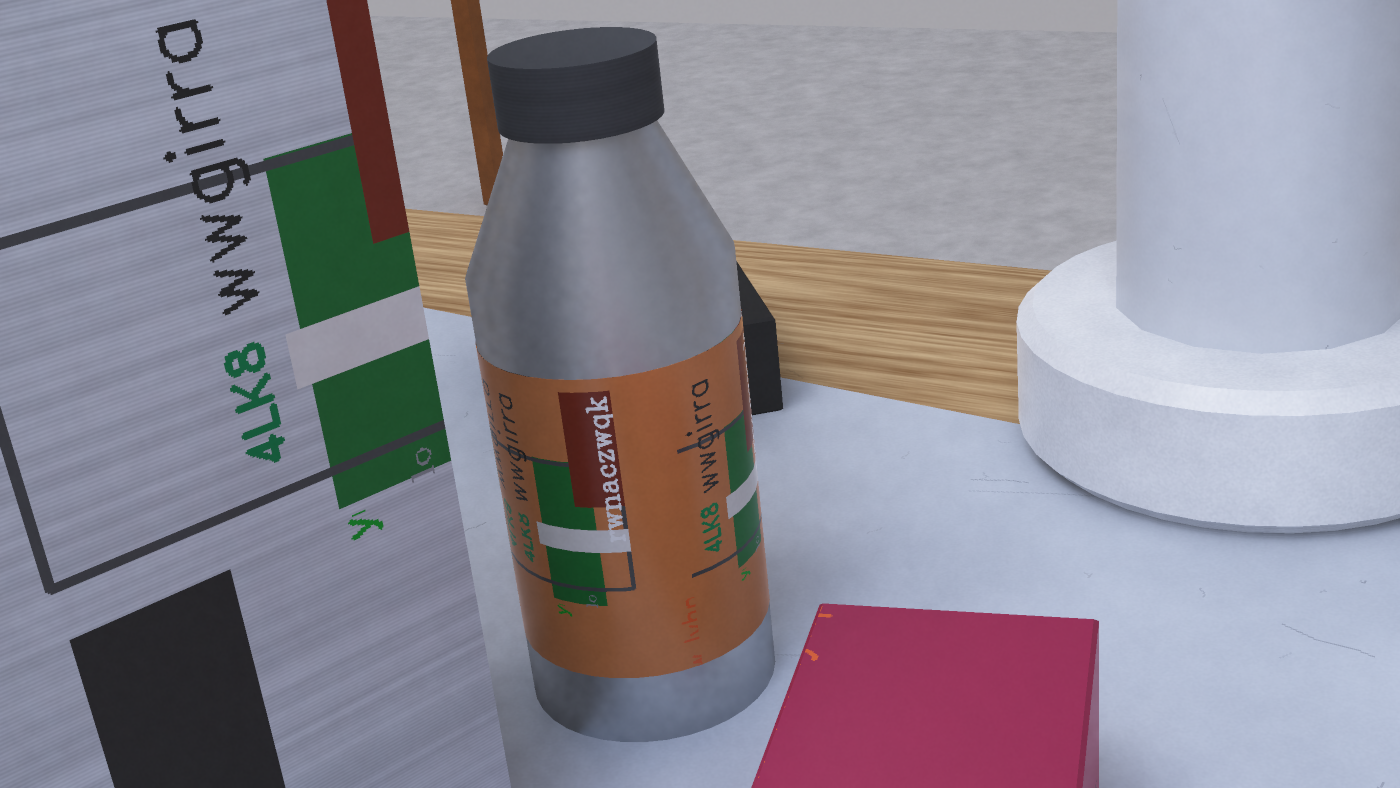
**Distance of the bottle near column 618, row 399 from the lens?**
29.1 centimeters

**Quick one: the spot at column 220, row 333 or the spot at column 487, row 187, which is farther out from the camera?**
The spot at column 487, row 187

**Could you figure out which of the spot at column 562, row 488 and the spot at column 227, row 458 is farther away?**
The spot at column 562, row 488

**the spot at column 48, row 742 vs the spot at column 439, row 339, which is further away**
The spot at column 439, row 339

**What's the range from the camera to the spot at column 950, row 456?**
41.8 centimeters

